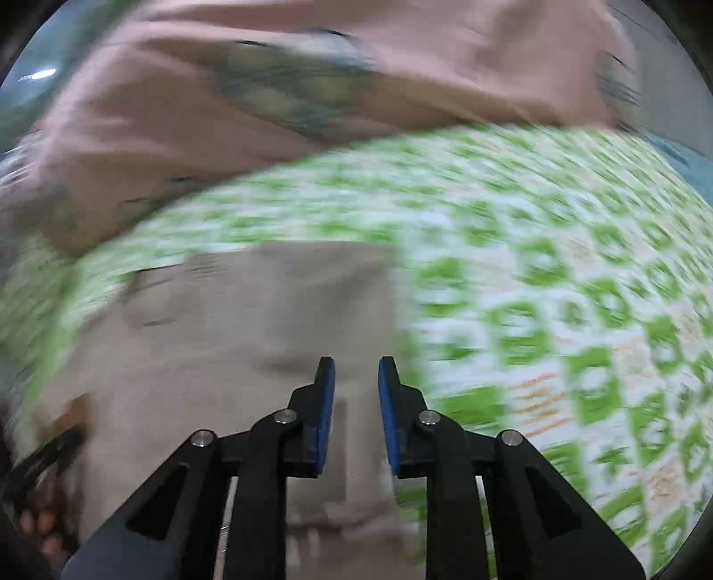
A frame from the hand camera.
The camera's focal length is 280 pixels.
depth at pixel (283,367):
18.2cm
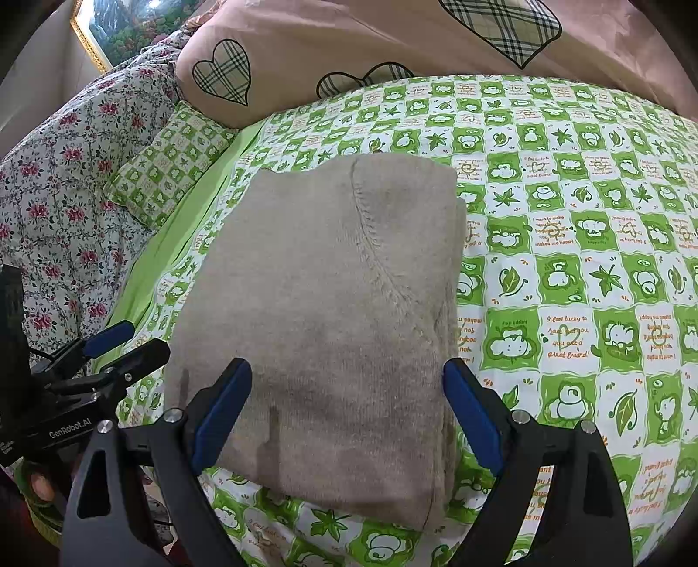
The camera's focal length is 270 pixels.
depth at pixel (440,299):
14.3cm
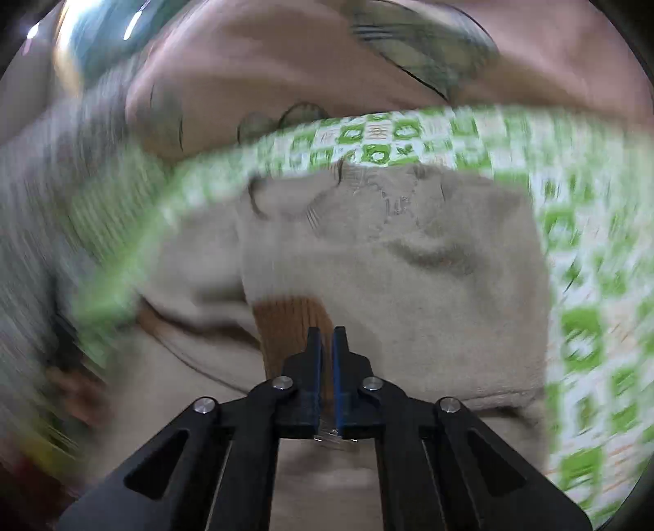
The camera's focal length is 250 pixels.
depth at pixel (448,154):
23.1cm
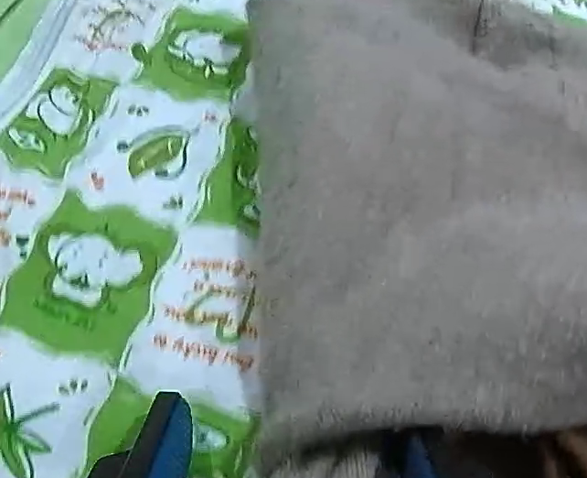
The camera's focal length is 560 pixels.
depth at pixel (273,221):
13.7cm
